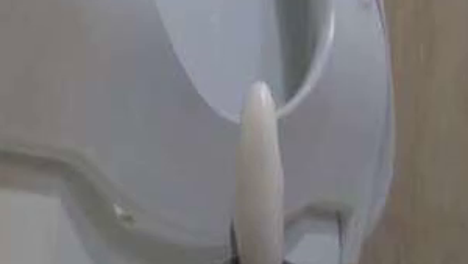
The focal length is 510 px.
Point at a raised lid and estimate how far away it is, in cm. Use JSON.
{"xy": [189, 10], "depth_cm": 41.9}
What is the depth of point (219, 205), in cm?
35.8
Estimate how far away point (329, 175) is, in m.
0.434
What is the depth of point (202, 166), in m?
0.341
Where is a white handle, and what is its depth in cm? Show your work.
Location: (258, 156)
Edge pixels: (234, 211), (283, 211)
Span in the image = 283 - 234 = 49 px
Actual span: about 1.9 cm
Distance = focal length * actual span / span in the image = 510 * 1.9 / 49 = 19.8 cm
